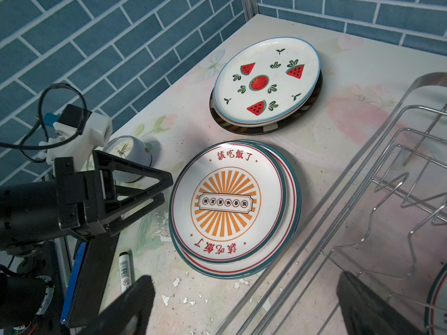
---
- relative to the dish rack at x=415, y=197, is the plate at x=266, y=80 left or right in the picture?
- left
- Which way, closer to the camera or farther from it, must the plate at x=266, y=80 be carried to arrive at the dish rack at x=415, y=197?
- closer
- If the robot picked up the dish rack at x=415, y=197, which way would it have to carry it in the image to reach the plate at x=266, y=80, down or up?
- up
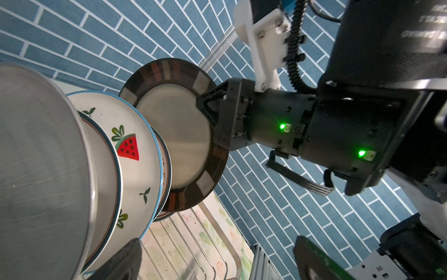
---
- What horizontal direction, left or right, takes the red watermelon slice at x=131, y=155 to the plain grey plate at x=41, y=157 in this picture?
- left
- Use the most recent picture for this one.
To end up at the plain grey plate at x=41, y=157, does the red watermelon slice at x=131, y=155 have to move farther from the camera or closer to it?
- closer
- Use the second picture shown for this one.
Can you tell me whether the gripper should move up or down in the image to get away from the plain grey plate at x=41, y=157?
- down
